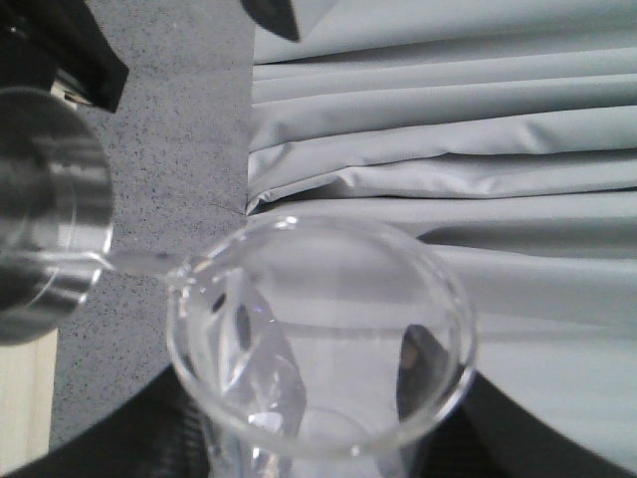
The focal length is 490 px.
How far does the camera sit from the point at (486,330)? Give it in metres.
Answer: Around 0.601 metres.
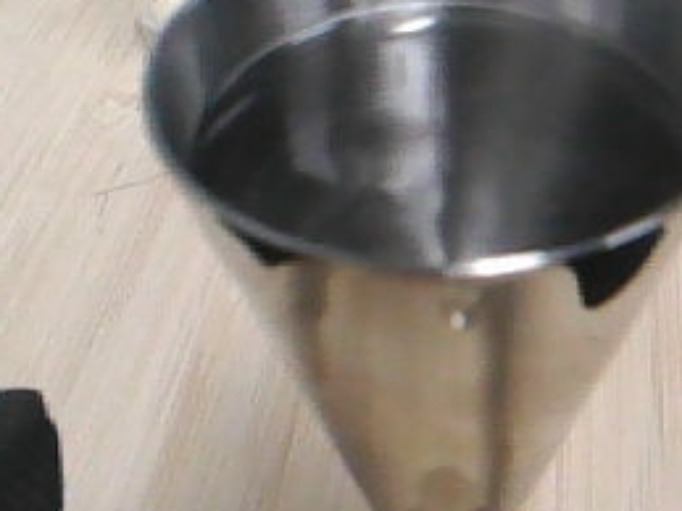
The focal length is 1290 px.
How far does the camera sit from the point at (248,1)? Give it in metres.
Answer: Around 0.115 metres.
